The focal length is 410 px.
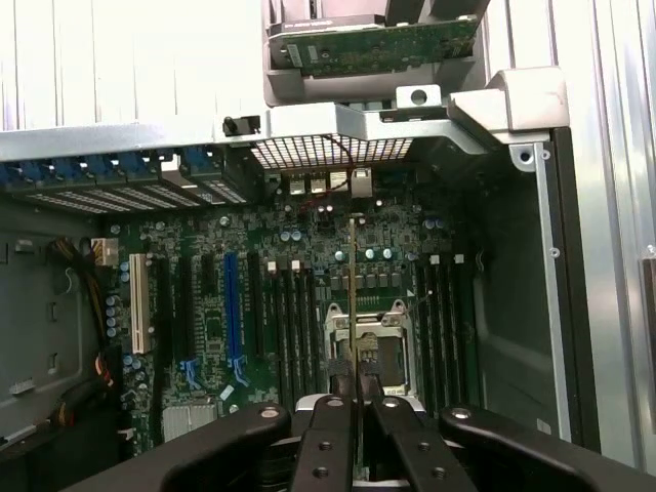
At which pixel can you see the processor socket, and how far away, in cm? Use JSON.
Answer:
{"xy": [366, 349], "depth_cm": 35.0}

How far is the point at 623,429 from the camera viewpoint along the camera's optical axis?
0.35 m

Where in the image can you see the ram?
(354, 297)

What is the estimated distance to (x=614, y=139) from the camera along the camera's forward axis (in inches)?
14.35

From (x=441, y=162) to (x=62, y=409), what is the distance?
1.063 ft

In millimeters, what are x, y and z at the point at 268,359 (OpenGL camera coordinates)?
(-52, -95, -355)

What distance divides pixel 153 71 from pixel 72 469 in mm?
343

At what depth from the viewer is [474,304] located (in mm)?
352

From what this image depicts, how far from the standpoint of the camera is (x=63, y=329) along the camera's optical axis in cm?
31.7

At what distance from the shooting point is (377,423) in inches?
3.98

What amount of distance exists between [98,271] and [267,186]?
168mm

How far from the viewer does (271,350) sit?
35.5cm

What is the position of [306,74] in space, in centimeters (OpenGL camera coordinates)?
(-1.8, 15.9, -36.2)

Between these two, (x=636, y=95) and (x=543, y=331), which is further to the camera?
(x=636, y=95)

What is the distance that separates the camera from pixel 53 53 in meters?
0.39

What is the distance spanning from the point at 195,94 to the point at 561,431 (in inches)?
15.16

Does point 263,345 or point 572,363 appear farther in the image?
point 263,345

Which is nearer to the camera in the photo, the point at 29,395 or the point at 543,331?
the point at 543,331

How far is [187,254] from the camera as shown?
14.33 inches
